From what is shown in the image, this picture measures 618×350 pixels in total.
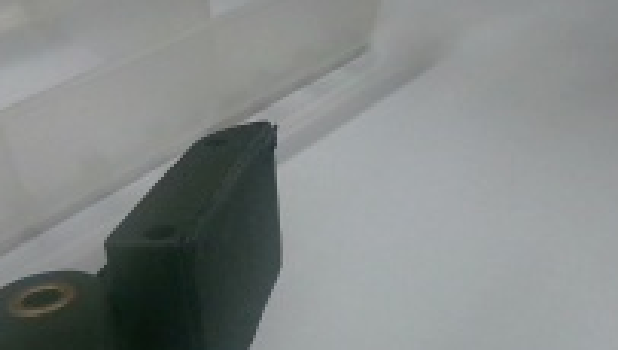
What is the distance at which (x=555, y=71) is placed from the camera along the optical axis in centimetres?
32.1

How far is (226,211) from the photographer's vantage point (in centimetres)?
8.8

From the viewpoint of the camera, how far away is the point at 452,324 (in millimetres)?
201

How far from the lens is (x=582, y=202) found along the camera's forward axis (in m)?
0.246

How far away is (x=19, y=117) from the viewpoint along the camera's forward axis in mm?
198

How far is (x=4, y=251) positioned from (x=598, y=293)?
192mm

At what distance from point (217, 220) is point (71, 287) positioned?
0.018 m

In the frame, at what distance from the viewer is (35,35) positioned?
1.063 feet

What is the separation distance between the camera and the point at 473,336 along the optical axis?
198 mm

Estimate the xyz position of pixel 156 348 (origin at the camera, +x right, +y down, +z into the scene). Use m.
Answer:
(-0.017, 0.020, 0.080)

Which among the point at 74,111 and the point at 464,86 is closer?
the point at 74,111

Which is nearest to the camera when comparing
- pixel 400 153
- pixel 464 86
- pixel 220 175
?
pixel 220 175

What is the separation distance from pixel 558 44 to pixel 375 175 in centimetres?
15.6

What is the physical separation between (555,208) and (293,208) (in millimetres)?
99

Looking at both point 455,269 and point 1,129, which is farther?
point 455,269

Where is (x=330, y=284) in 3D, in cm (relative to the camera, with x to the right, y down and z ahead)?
(0.8, 3.5, 21.4)

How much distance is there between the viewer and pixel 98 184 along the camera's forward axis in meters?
0.232

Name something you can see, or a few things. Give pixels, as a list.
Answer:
- clear plastic tray (68, 22)
